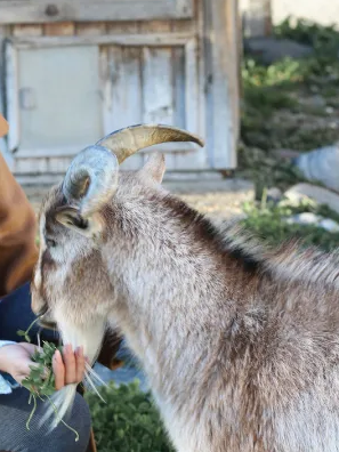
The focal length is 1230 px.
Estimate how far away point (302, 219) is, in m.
8.211
